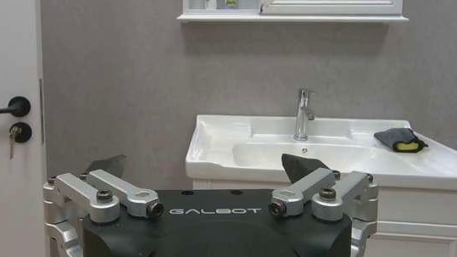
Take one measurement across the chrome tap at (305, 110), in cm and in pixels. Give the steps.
True span ≈ 18.9 cm
Opposite edges: (303, 140), (308, 90)
Span in the image = √((308 - 303)² + (140 - 90)²) = 50 px
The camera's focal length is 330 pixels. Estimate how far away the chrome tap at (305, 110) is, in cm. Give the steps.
Distance from the camera = focal length · true span / span in the image = 330 · 18.9 / 50 = 124.7 cm
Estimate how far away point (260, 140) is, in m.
1.24
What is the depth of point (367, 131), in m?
1.24
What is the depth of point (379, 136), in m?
1.19
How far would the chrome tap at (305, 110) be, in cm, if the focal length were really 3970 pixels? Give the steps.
Distance from the camera = focal length · true span / span in the image = 3970 · 18.9 / 50 = 1500.7 cm
